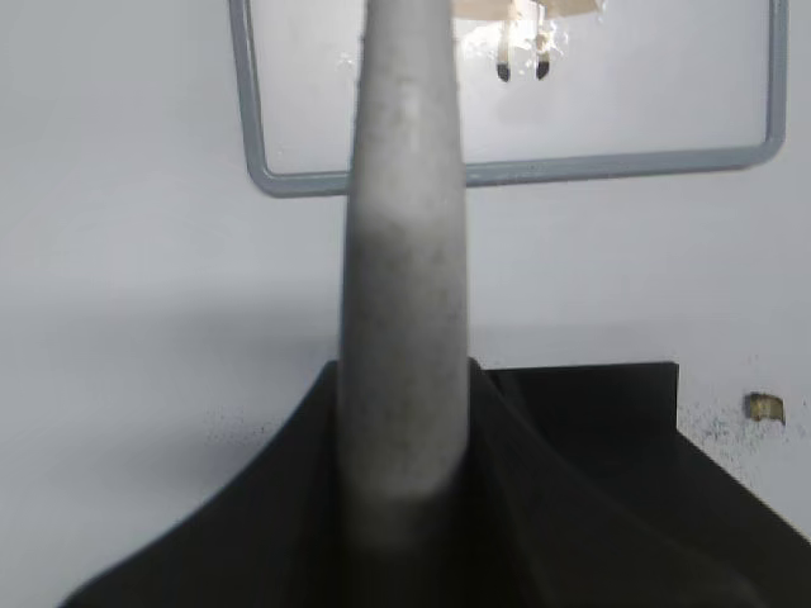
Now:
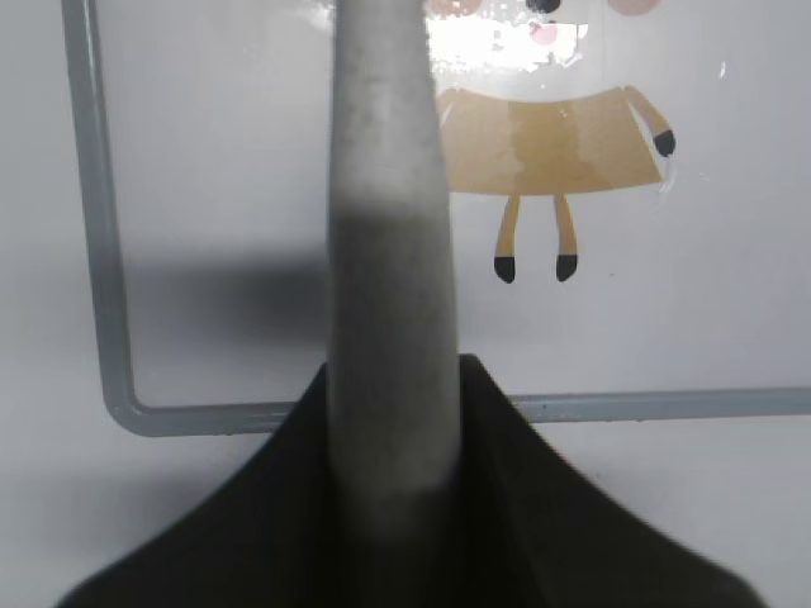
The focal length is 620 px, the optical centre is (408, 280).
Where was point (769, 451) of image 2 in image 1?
[680, 203]
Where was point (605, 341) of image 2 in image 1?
[571, 126]
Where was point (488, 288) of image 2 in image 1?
[495, 91]
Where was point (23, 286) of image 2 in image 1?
[190, 99]
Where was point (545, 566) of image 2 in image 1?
on the gripper
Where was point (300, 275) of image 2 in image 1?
hidden
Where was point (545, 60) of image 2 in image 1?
out of view
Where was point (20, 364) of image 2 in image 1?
[187, 154]
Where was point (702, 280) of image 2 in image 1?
[631, 82]
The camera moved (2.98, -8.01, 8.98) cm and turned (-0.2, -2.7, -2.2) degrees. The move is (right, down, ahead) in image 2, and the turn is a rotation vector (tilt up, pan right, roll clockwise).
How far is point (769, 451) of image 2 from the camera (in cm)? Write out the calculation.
In image 1: (680, 203)
Lens distortion: small
Without the rotation = (680, 203) rotated by (0.2, 2.7, 2.2) degrees = (719, 210)
Parallax in y = 210 - 451 = -241 px
Pixels from centre = 210 - 280 = -70 px
Depth = (focal length × move down - pixels from centre × move ahead) / parallax = (620 × (-8.01) - (-70) × 8.98) / (-241) = (-4966.2 - (-628.6)) / (-241) = -4337.6 / (-241) = 18.0 cm
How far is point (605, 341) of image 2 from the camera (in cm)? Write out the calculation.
In image 1: (571, 126)
Lens distortion: small
Without the rotation = (571, 126) rotated by (0.2, 2.7, 2.2) degrees = (609, 129)
Parallax in y = 129 - 341 = -212 px
Pixels from centre = 129 - 280 = -151 px
Depth = (focal length × move down - pixels from centre × move ahead) / parallax = (620 × (-8.01) - (-151) × 8.98) / (-212) = (-4966.2 - (-1355.98)) / (-212) = -3610.22 / (-212) = 17.0 cm
